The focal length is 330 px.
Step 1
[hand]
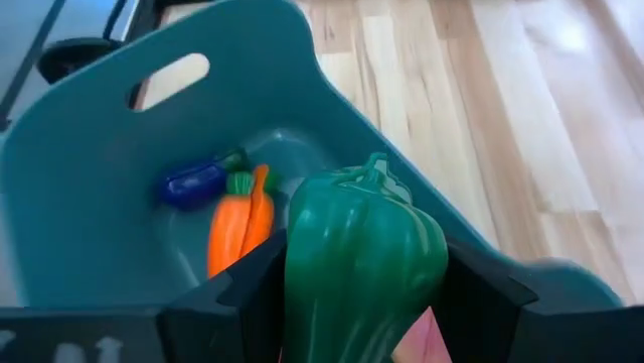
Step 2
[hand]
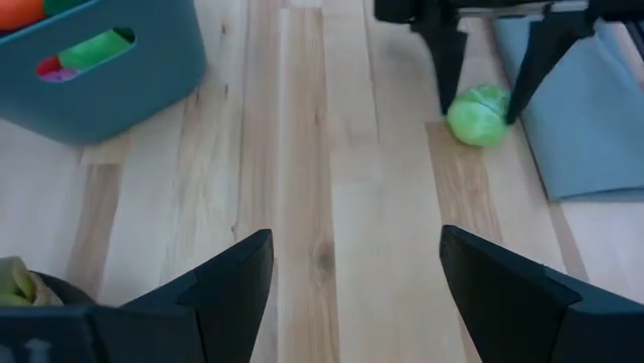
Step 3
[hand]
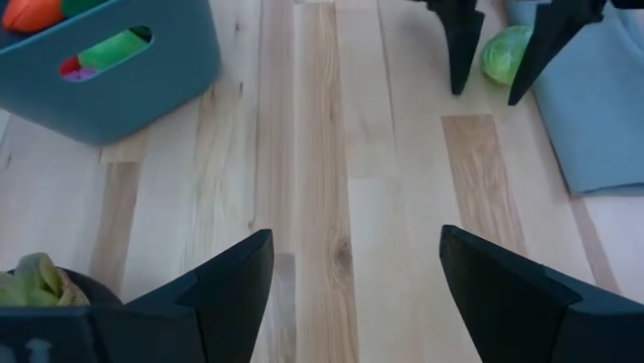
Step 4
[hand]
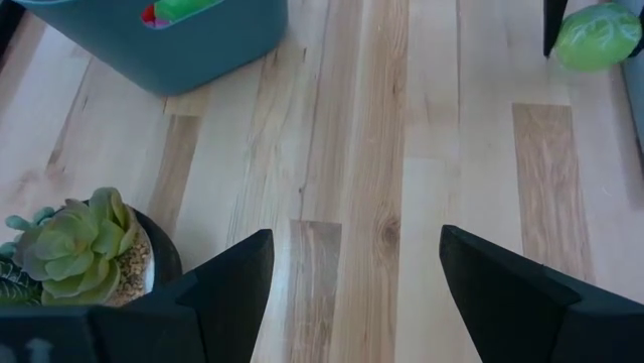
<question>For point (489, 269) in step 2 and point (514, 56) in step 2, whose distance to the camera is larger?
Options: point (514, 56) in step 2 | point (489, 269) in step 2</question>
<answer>point (514, 56) in step 2</answer>
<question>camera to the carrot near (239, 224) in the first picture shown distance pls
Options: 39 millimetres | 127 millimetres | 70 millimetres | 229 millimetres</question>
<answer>229 millimetres</answer>
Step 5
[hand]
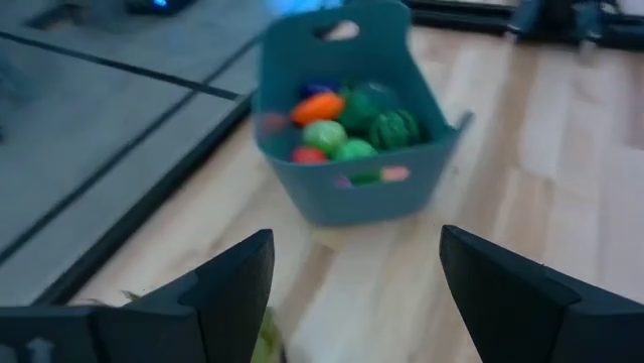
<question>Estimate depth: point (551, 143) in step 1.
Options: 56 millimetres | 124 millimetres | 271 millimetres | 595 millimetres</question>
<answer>271 millimetres</answer>
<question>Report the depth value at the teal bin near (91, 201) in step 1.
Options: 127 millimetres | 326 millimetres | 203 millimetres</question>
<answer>203 millimetres</answer>
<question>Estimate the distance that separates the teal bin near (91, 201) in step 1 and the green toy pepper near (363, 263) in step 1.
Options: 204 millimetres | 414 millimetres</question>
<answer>204 millimetres</answer>
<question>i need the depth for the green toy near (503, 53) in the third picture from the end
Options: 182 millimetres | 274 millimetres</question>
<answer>274 millimetres</answer>
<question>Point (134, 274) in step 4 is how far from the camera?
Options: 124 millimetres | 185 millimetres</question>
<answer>185 millimetres</answer>
